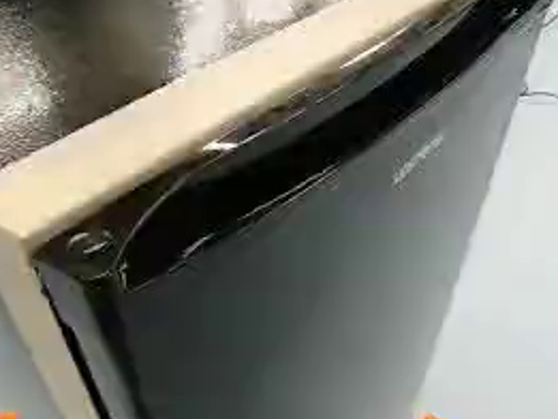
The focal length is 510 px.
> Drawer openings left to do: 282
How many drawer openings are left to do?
282 drawer openings
> Pixel (50,63) and pixel (63,197): which one is nearer to the camera?
pixel (63,197)
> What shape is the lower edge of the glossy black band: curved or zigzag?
Curved
> Based on this photo, what's the distance between the door located at (319,317) and the pale strip located at (217,99)? Use cm.
13.7
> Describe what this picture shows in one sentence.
A tilted, blurry close-up shows the dark grey front of what looks like an appliance, with a glossy black band along its top, beneath a cream-coloured edge.
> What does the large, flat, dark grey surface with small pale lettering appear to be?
An appliance's front panel or door
> I want to know how far pixel (403,366) is from the camera. Use cm.
55.5
